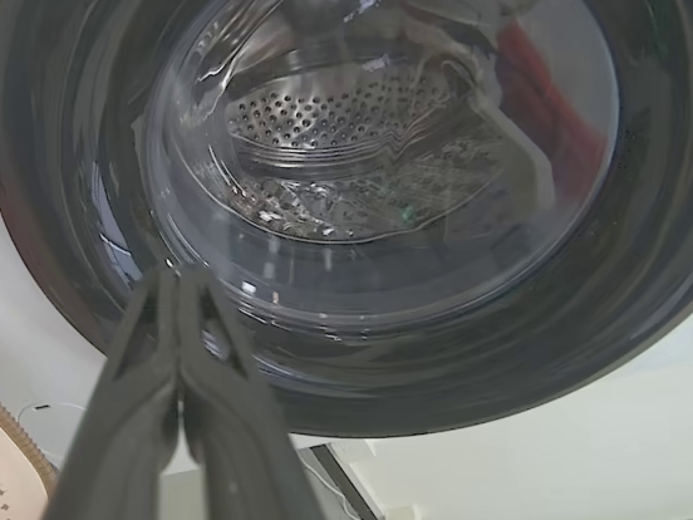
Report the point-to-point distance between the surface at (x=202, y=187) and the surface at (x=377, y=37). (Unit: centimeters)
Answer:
15.8
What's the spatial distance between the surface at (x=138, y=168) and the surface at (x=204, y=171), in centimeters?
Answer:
5.0
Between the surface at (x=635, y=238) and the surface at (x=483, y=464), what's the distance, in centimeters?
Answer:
117.2
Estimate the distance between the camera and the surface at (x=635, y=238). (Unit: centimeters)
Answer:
45.4
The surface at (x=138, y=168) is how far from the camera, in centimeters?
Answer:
39.0
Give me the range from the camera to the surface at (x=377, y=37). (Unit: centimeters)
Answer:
37.7
